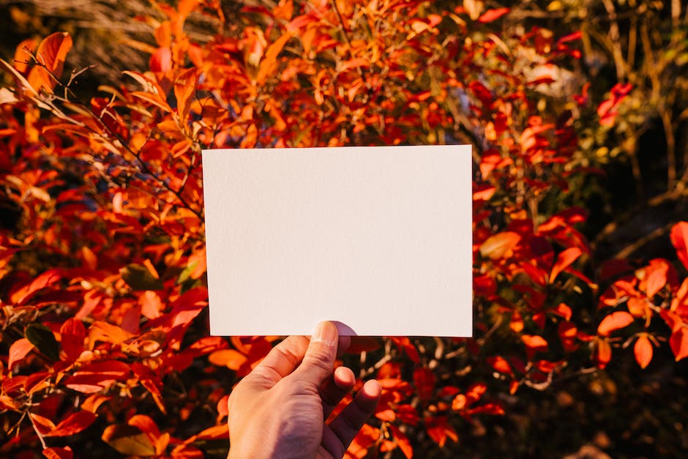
Quick one: depth of the orange leaf near column 97, row 376?
A. 43.8 centimetres
B. 20.7 centimetres
-> A
What's the distance from my viewpoint to the blank white card near column 339, row 239?
A. 25.6 centimetres
B. 14.8 centimetres
C. 8.6 centimetres
D. 44.2 centimetres
-> D
Determine the distance from the orange leaf near column 97, row 376 to the blank white card near column 339, row 239.
A. 49.1 centimetres
B. 70.6 centimetres
C. 23.8 centimetres
D. 34.2 centimetres
-> C
For this image, determine the depth of pixel column 275, row 239.
A. 44.7 centimetres
B. 76.4 centimetres
-> A
